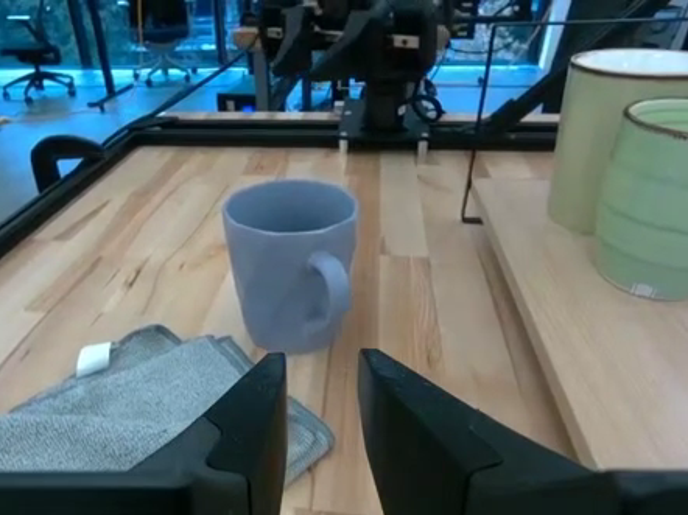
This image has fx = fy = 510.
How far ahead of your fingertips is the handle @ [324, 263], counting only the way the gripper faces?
186 mm
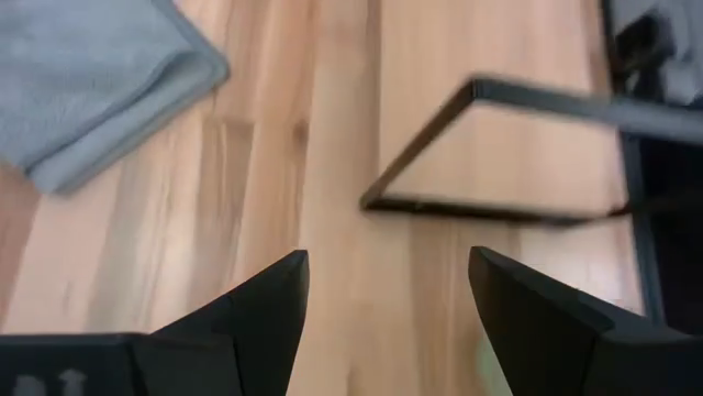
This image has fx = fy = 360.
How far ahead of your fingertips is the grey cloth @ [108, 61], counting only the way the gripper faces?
170 mm
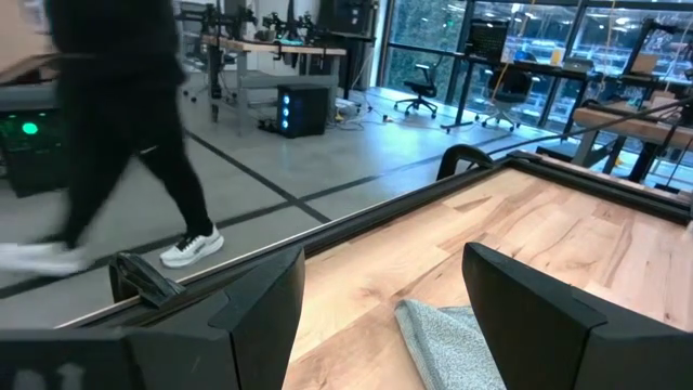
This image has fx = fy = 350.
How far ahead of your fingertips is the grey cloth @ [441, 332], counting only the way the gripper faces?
129 mm
